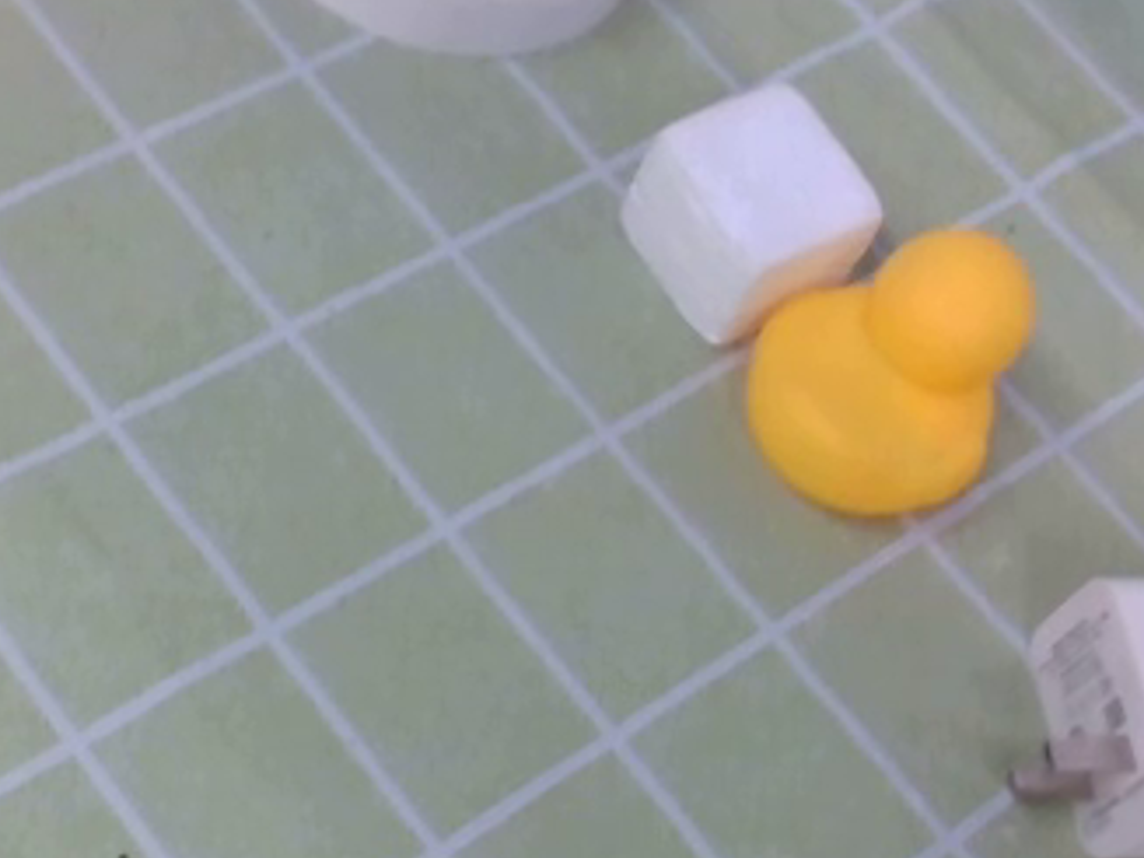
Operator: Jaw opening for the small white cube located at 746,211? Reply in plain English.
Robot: About 43 millimeters across.
